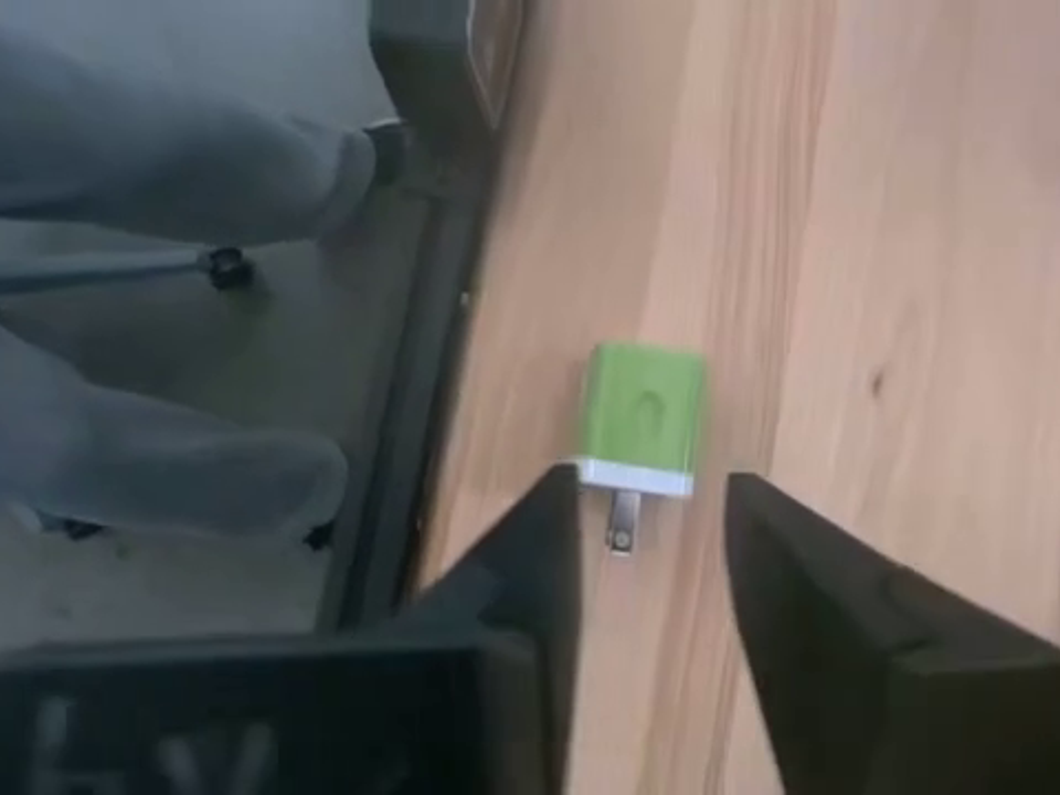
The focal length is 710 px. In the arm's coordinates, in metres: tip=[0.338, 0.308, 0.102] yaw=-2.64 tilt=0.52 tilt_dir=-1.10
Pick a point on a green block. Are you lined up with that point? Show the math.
Green block: pixel (641, 420)
Where the gripper would land: (627, 512)
Error right in the image ≈ 0.003 m
Error up in the image ≈ 0.024 m
Image right, in the arm's axes = (cos(yaw), sin(yaw)) = (cos(-2.64), sin(-2.64)) = (-0.877, -0.481)
Image up, in the arm's axes = (-sin(yaw), cos(yaw)) = (0.481, -0.877)
Move = error right × image right + error up × image up = 0.003 × (-0.877, -0.481) + 0.024 × (0.481, -0.877) = (0.009, -0.022) m
Target = tip + move = (0.338, 0.308) + (0.009, -0.022) = (0.347, 0.286) m
Distance to move = √(0.009² + (-0.022)²) = 0.024 m
Lined up (within 0.02 m)? 0.024 ≥ 0.02, so no
